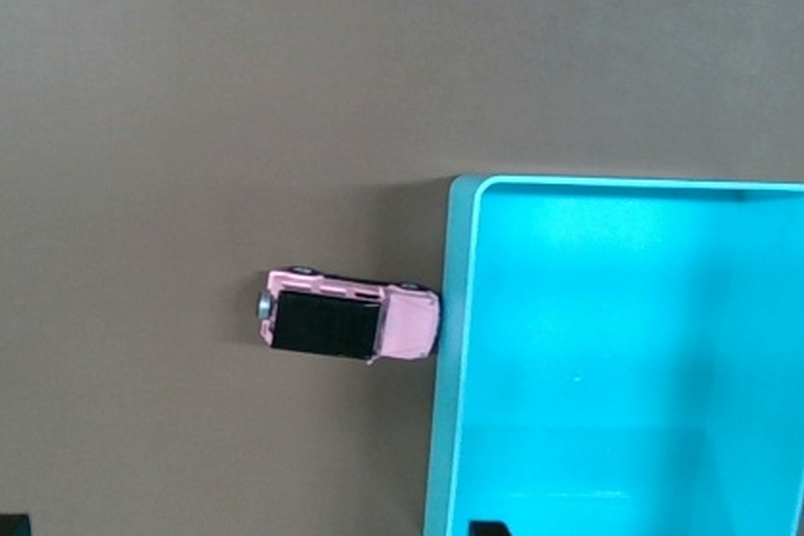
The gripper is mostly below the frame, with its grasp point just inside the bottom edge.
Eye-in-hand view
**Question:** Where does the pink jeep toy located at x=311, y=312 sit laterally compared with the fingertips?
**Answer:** Right: 1.8cm.

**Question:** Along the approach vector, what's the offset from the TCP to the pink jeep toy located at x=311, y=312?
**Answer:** 34.6cm.

